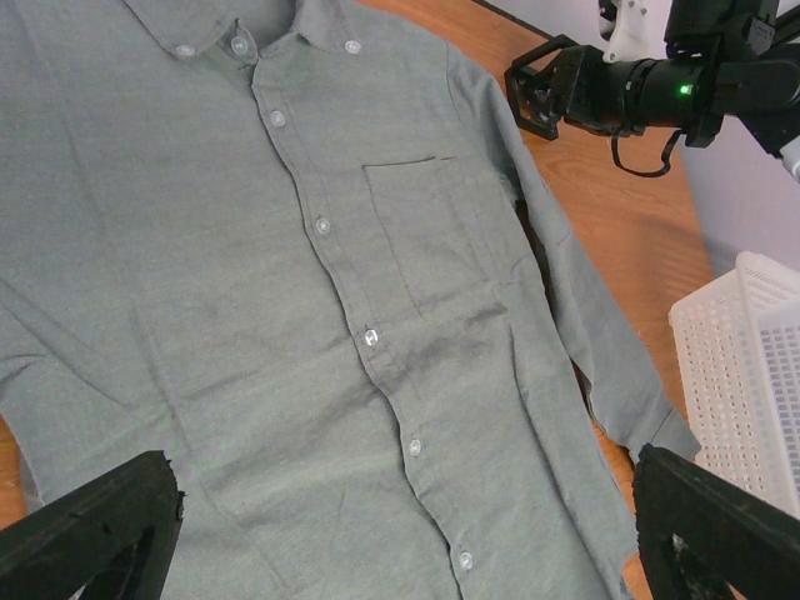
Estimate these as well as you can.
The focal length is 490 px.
**Question:** Would 'it's to the right of the chest pocket' be a correct hint for locating the collar in this photo?
**Answer:** no

**Question:** If the camera panned left, would the collar's distance from the centre of the view grow?
**Answer:** no

